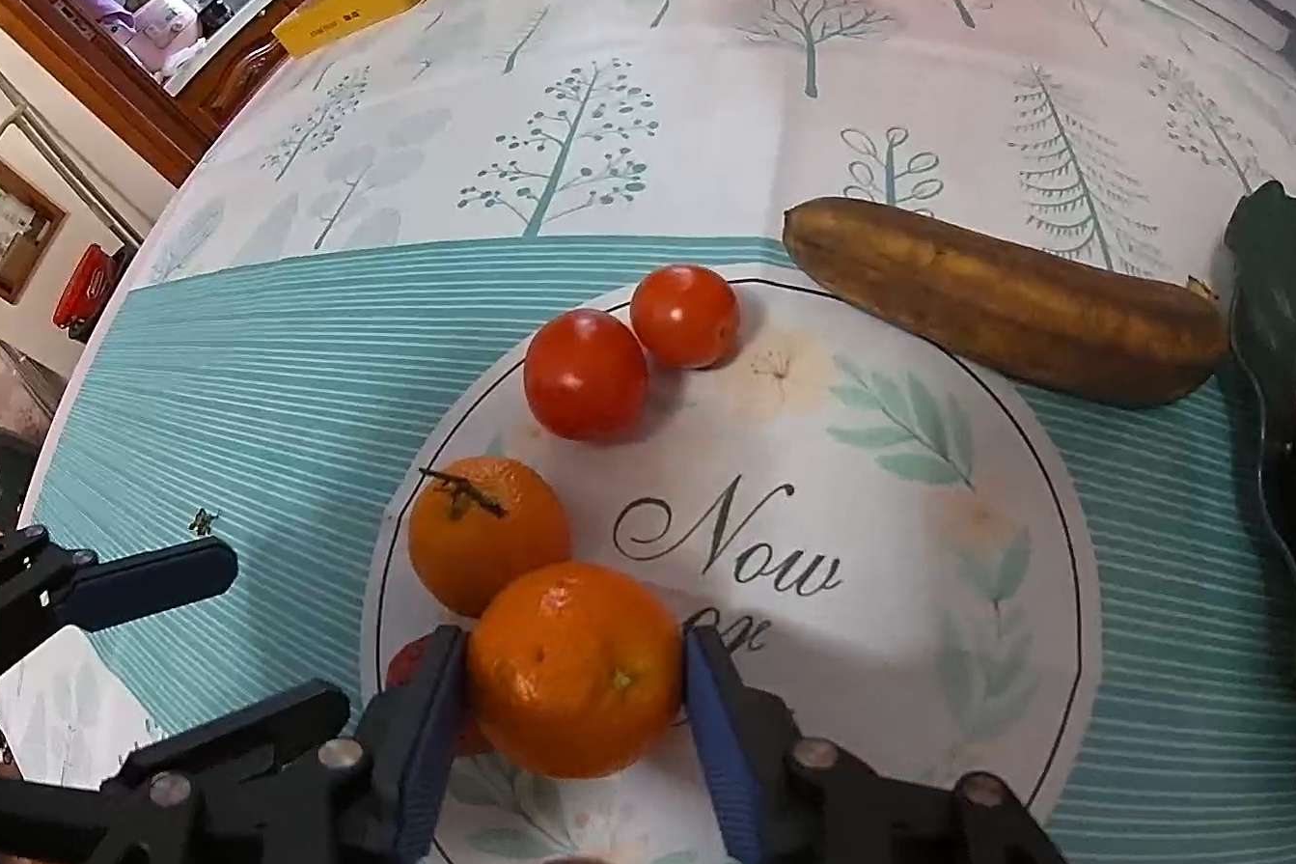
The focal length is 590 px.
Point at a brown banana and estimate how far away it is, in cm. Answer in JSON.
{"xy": [1053, 320], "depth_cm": 9.8}
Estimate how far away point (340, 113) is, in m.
0.325
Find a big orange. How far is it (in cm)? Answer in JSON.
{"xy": [575, 652], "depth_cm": 10.4}
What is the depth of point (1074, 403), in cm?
11.7
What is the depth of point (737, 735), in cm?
8.3
